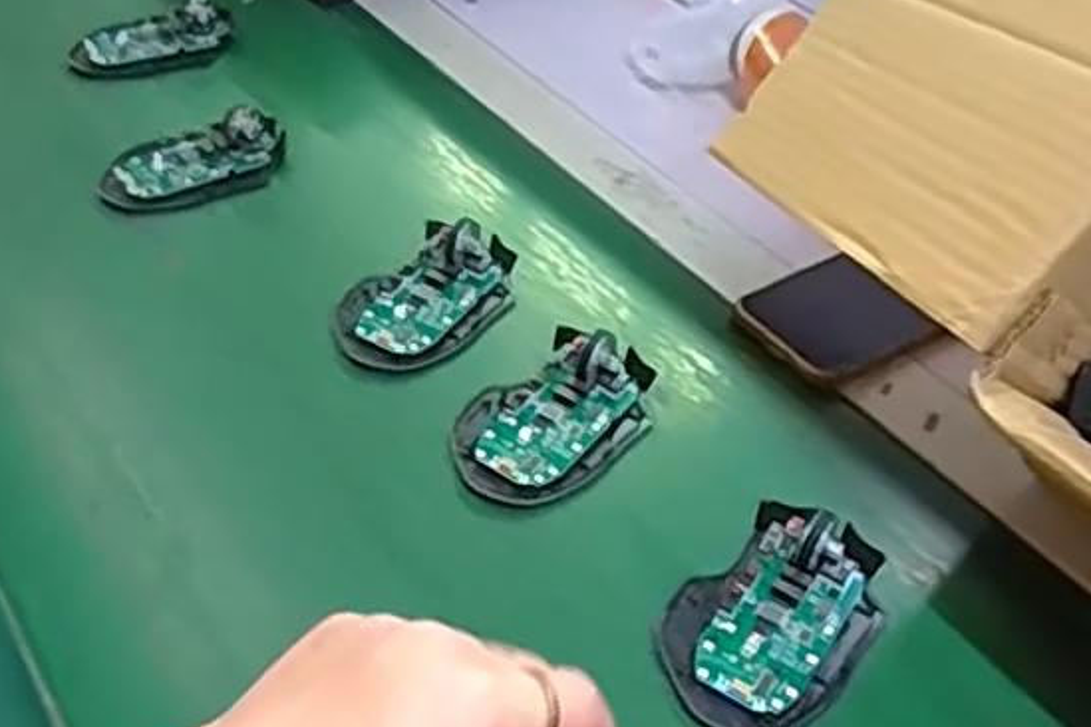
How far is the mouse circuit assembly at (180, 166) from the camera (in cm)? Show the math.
Opposite edges: (103, 203), (284, 131)
True size ~ 11.9 cm
Size in pixels = sqrt((284 - 103)**2 + (203 - 131)**2) = 195 px
Focal length ~ 1120 px
Distance from the camera = focal length * true size / size in pixels = 1120 * 11.9 / 195 = 68.3 cm
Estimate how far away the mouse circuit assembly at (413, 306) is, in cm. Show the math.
Opposite edges: (351, 363), (500, 238)
True size ~ 10.5 cm
Size in pixels = sqrt((500 - 351)**2 + (363 - 238)**2) = 194 px
Distance from the camera = focal length * true size / size in pixels = 1120 * 10.5 / 194 = 60.6 cm
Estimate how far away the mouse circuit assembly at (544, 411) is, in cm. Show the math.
Opposite edges: (466, 490), (636, 351)
True size ~ 10.7 cm
Size in pixels = sqrt((636 - 466)**2 + (490 - 351)**2) = 220 px
Distance from the camera = focal length * true size / size in pixels = 1120 * 10.7 / 220 = 54.5 cm
